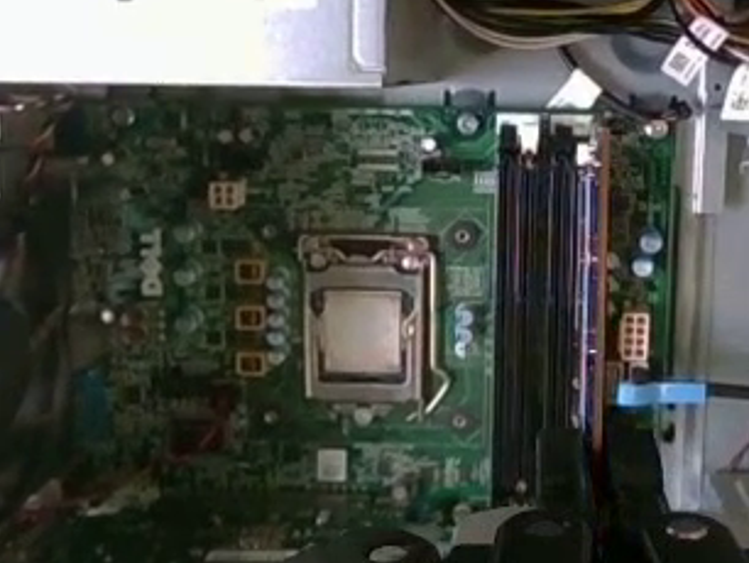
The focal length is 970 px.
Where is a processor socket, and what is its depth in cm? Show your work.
Location: (363, 280)
Opposite edges: (367, 236), (367, 402)
Size in the image = 402 − 236 = 166 px
True size ≈ 6.6 cm
Depth = focal length × true size ÷ size in the image = 970 × 6.6 ÷ 166 = 38.6 cm
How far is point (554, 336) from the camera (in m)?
0.374
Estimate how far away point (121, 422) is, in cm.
38.7
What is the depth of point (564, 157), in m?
0.360
